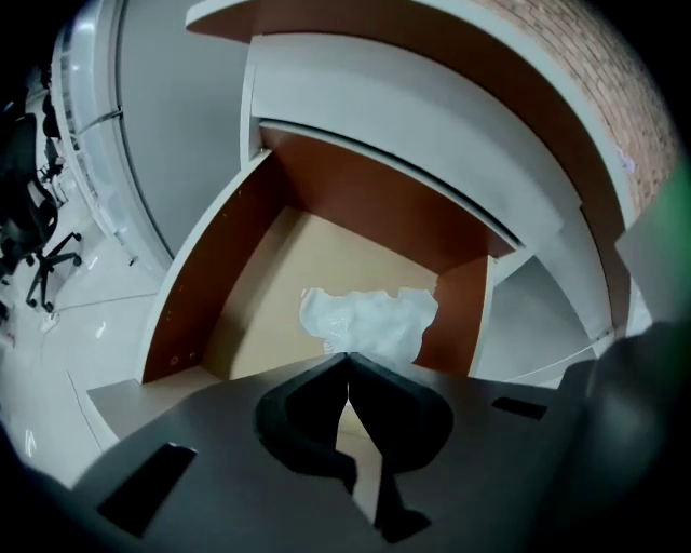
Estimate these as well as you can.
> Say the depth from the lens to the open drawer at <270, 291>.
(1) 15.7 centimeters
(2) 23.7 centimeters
(2)
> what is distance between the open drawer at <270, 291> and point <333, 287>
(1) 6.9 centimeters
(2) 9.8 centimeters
(2)
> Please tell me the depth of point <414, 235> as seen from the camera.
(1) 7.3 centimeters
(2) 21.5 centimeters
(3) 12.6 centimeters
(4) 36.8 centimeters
(2)
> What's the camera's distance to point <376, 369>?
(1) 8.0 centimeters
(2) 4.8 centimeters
(1)
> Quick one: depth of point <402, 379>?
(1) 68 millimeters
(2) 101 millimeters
(1)
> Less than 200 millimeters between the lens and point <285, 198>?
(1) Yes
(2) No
(2)
